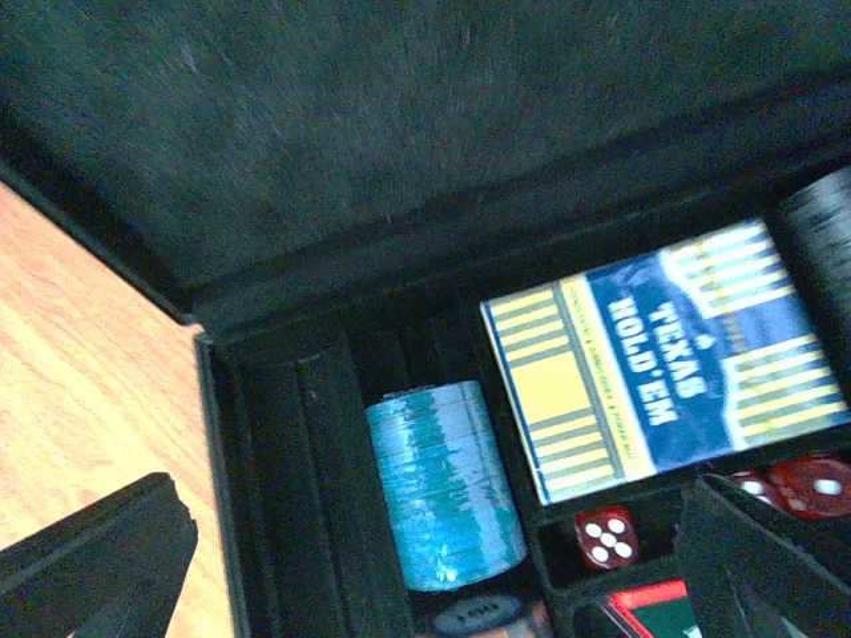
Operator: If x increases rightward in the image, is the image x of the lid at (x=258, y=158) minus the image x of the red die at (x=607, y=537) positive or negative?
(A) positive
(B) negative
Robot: (B)
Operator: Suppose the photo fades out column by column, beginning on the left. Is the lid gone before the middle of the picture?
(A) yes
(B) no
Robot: (A)
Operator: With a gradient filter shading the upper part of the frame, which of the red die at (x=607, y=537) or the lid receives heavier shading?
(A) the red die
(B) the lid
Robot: (B)
